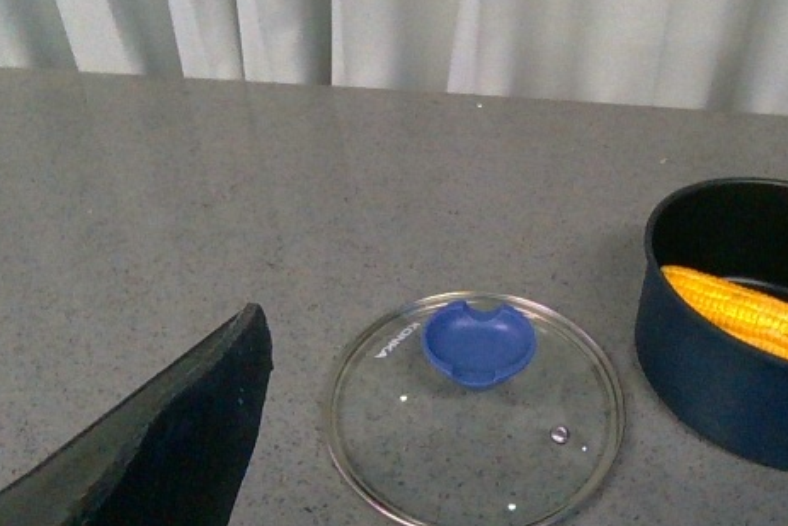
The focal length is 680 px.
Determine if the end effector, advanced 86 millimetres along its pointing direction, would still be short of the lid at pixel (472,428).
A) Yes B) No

A) Yes

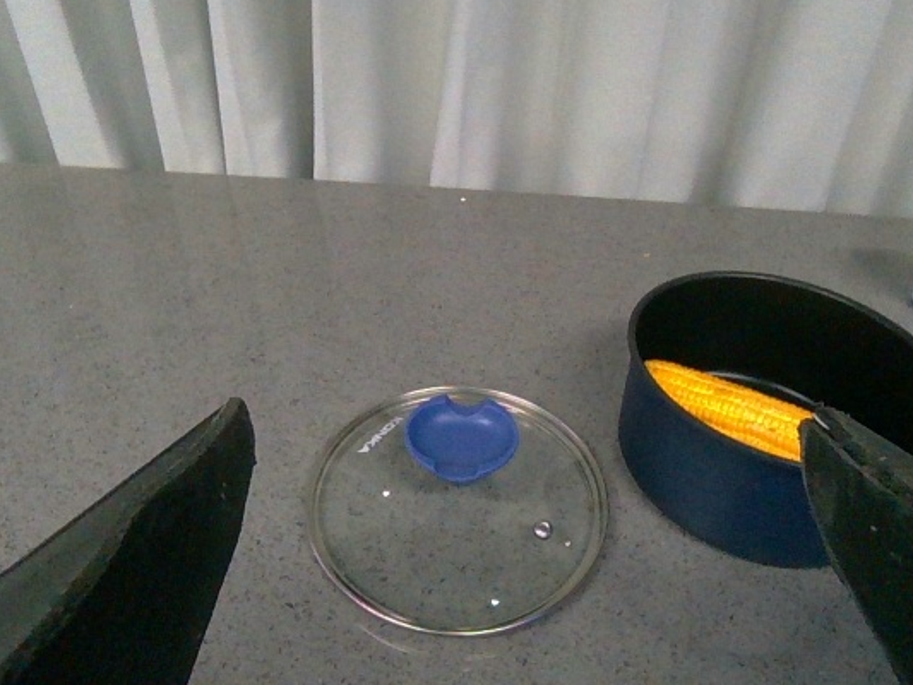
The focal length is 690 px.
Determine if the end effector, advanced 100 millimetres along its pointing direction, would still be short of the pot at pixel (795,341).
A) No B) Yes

B) Yes

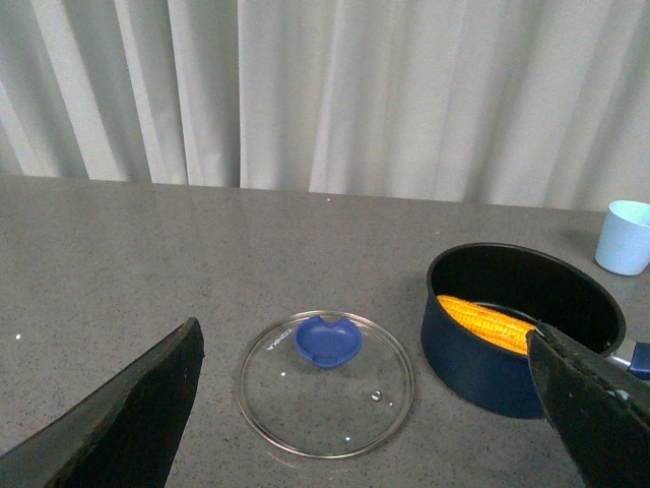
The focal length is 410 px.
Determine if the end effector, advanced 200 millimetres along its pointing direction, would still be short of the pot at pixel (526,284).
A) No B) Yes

B) Yes

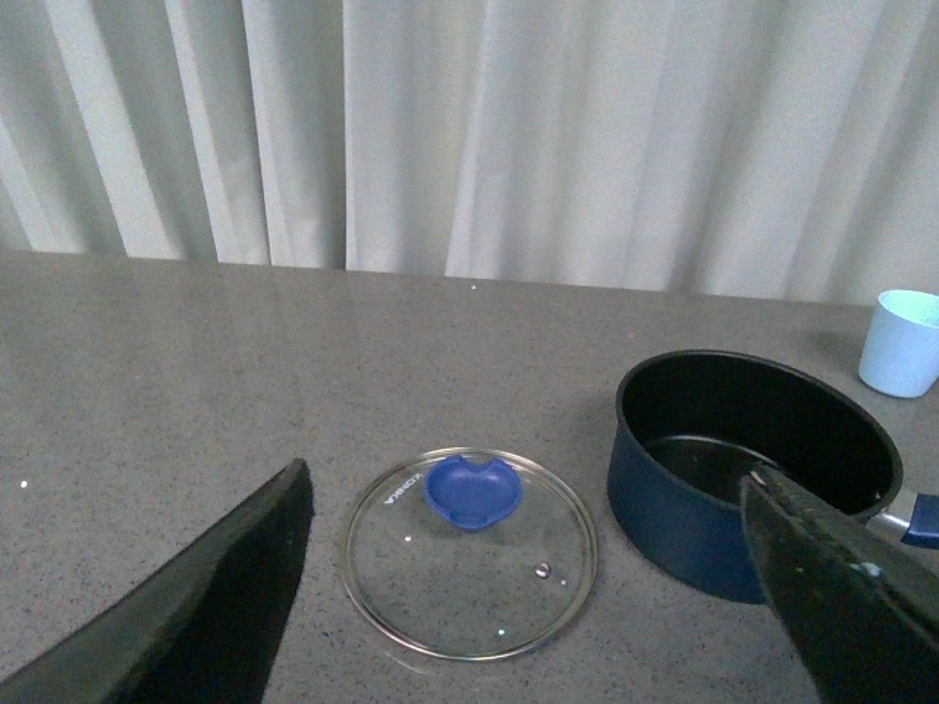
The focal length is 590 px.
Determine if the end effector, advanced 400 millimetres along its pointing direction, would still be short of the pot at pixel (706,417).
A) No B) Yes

A) No

